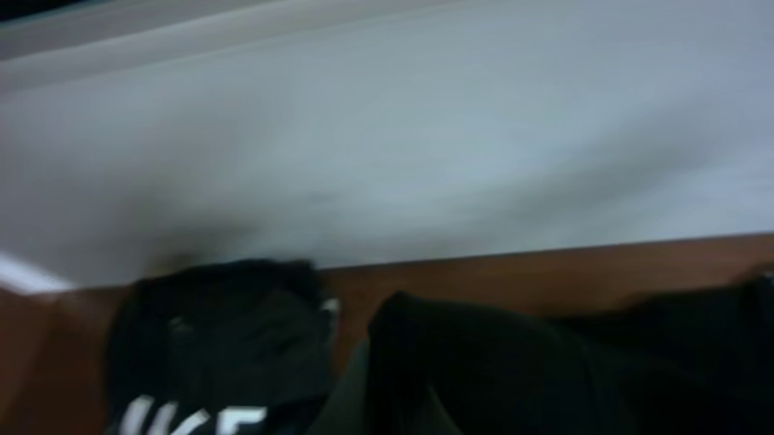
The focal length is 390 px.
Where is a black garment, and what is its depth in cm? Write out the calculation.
Location: (219, 355)
Opposite edges: (108, 348), (328, 348)
Size in pixels = 328 - 108 = 220 px
Physical size ≈ 24.4 cm
Depth = focal length × physical size / size in pixels = 390 × 24.4 / 220 = 43.3 cm
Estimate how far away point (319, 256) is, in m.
0.555
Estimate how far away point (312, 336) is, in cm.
45.4
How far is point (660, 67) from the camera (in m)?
0.291
